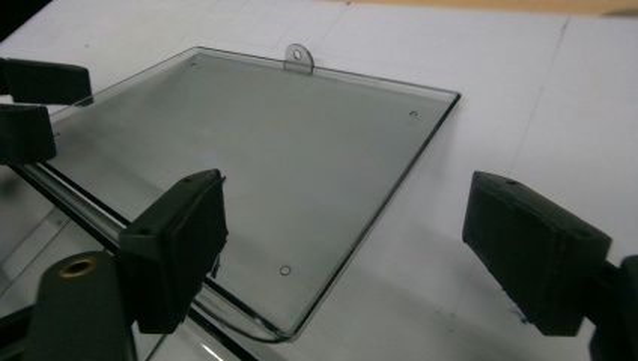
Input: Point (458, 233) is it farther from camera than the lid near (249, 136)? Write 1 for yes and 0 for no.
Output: 0
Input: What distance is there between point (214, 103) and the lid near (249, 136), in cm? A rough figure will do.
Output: 4 cm or so.
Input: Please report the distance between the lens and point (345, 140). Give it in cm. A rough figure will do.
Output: Approximately 15 cm.
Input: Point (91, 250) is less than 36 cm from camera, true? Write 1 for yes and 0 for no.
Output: 1
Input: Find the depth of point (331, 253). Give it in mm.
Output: Roughly 125 mm.
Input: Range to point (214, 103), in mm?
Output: Maybe 196 mm.
